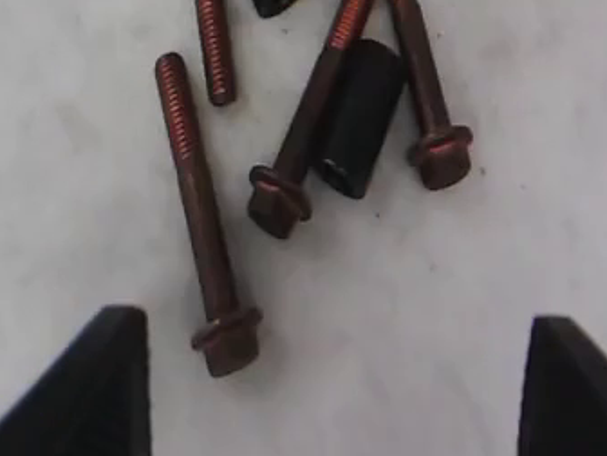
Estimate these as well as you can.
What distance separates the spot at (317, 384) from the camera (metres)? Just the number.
0.22
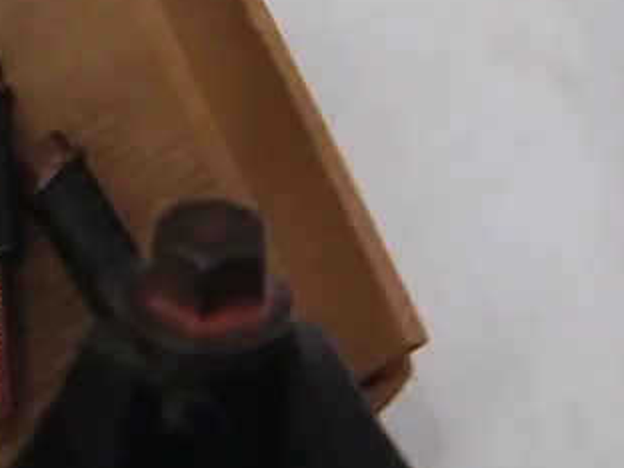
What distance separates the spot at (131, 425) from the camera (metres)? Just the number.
0.10
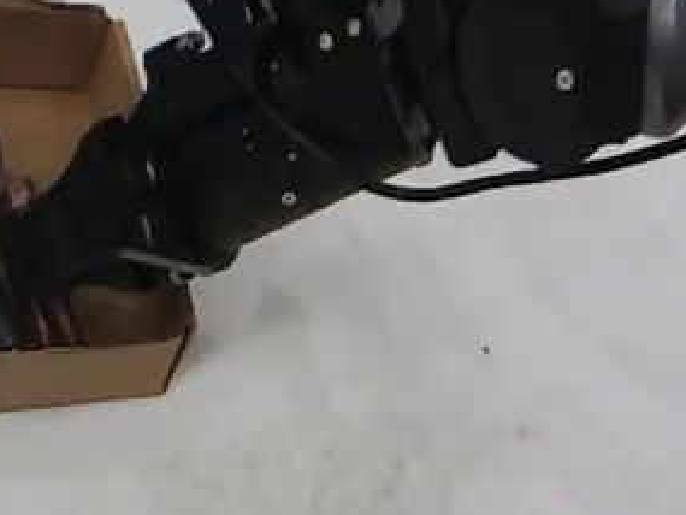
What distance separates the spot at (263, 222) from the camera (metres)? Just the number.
0.37
